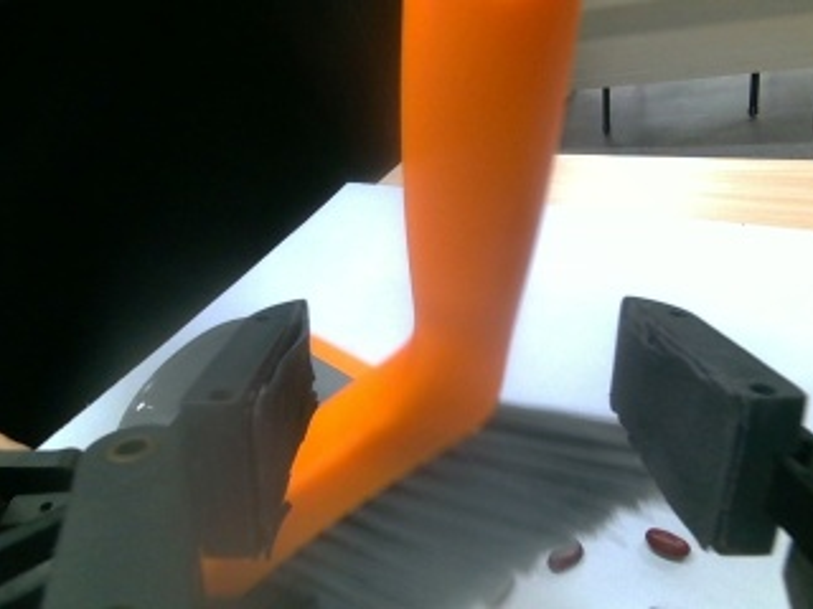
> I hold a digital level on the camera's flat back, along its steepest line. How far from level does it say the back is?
Approximately 54 deg
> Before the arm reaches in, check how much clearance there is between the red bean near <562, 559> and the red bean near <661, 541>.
Approximately 2.5 centimeters
